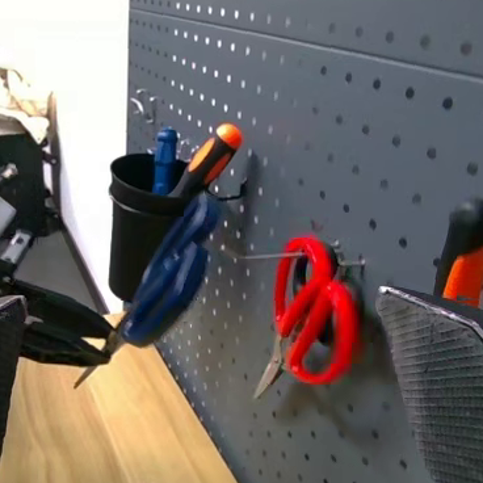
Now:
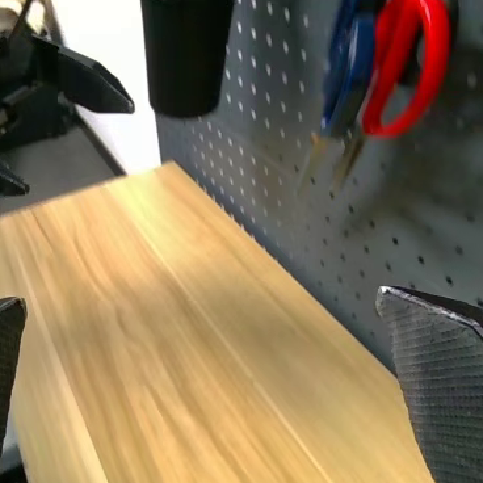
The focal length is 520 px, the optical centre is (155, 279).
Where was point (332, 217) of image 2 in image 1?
[259, 410]
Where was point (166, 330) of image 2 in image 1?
out of view
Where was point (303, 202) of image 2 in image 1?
[237, 388]
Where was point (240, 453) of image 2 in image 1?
out of view
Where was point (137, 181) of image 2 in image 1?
hidden
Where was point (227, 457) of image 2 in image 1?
out of view
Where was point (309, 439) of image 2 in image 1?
out of view
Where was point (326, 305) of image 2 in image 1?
out of view
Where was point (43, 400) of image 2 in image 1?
out of view
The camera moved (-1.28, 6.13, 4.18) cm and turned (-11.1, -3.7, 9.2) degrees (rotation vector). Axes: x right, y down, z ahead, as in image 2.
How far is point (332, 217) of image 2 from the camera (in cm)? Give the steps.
In image 1: (259, 410)
Lens distortion: small
Without the rotation = (259, 410) rotated by (11.1, 3.7, -9.2) degrees = (303, 288)
Parallax in y = 288 - 217 = 71 px
Pixels from centre = 288 - 279 = 9 px
Depth = (focal length · move down - pixels from centre · move ahead) / parallax = (520 · 6.13 - 9 · 4.18) / 71 = (3187.6 - 37.62) / 71 = 3149.98 / 71 = 44.4 cm
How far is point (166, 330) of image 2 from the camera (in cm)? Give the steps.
In image 1: out of view, so can't triangulate
Depth ≈ 45.6 cm
